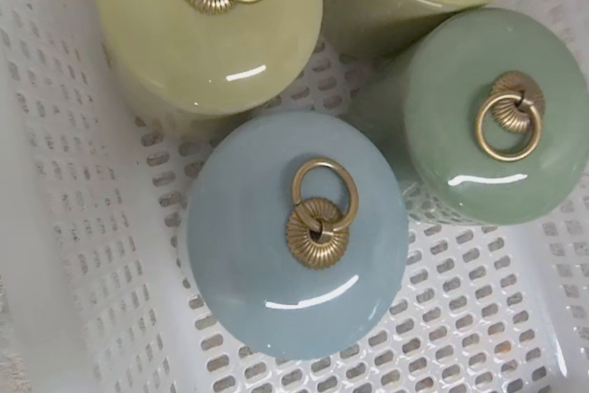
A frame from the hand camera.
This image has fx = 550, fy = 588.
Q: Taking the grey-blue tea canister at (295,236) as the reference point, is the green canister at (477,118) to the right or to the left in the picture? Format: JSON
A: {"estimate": "right"}
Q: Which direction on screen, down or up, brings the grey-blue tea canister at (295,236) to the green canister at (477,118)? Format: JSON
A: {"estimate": "up"}
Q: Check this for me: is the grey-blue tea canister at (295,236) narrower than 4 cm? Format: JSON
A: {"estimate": false}
